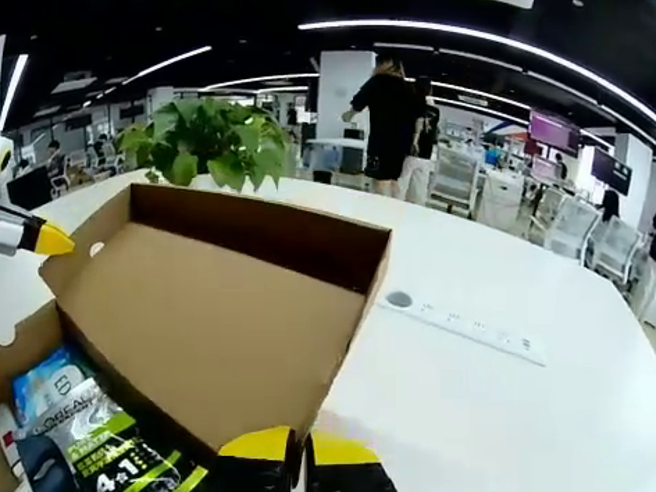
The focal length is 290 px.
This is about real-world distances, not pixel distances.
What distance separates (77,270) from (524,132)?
724.5 centimetres

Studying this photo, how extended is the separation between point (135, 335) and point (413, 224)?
706 mm

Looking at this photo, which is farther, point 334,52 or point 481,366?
point 334,52

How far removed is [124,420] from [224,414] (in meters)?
0.10

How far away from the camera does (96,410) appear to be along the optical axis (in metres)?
0.15

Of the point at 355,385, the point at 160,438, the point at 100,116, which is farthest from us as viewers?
the point at 100,116

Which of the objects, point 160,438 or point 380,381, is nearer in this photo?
point 160,438

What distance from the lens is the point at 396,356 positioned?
0.32 meters

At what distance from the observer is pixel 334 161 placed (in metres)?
4.31

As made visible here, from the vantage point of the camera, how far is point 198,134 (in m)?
0.49

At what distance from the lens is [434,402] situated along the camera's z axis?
0.26m

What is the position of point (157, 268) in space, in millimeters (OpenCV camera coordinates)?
(-140, 15, 214)

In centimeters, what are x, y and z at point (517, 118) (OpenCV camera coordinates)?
(424.6, -300.0, 515.4)

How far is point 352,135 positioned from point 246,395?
17.670ft

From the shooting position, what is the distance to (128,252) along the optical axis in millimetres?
235

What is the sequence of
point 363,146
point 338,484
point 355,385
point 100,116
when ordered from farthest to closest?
point 100,116, point 363,146, point 355,385, point 338,484

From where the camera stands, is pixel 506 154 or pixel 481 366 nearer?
pixel 481 366

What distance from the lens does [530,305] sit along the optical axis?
450 millimetres

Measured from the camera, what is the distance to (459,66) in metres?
4.62

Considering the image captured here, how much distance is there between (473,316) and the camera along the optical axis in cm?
40.2

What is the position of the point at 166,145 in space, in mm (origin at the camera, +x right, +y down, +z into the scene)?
(-303, -208, 486)

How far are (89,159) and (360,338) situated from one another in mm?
6450

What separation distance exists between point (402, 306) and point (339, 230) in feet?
0.84
